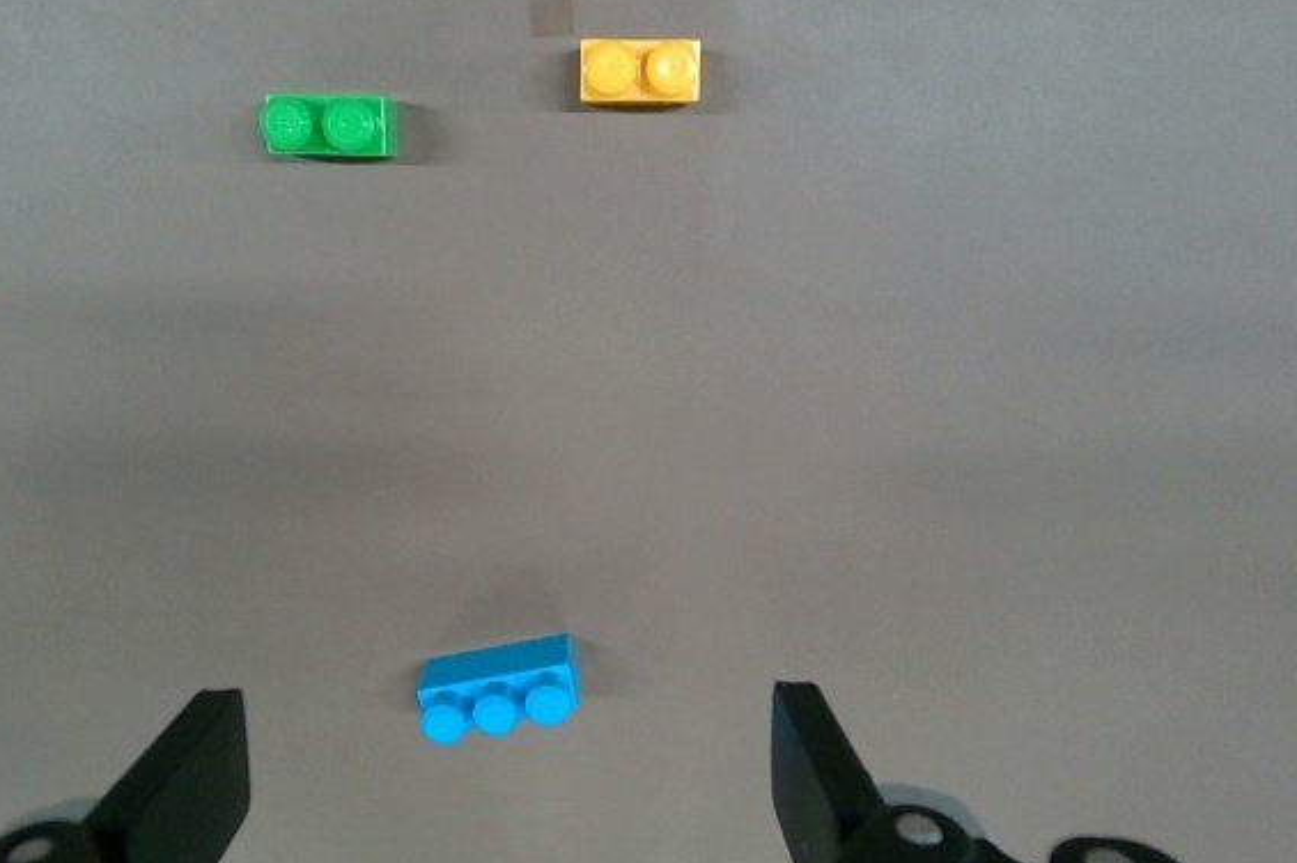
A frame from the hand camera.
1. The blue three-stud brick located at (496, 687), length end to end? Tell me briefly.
Best guess, 9.9 centimetres.
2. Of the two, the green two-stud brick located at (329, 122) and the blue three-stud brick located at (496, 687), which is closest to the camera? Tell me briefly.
Going with the green two-stud brick.
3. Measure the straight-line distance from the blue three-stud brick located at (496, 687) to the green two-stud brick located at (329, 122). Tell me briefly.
roughly 34.2 centimetres
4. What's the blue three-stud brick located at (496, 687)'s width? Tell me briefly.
The blue three-stud brick located at (496, 687): about 5.4 centimetres.
